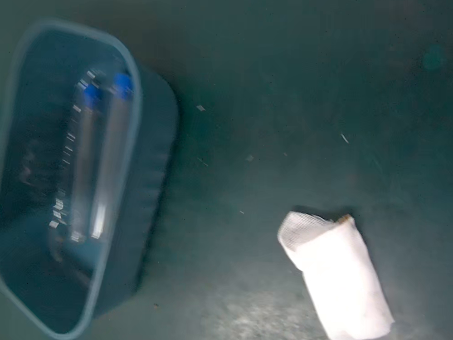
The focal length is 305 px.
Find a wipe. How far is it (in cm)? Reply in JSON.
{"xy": [335, 277], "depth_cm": 21.5}
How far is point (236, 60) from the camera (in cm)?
26.0
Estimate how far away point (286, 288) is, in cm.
24.5
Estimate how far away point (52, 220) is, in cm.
35.9
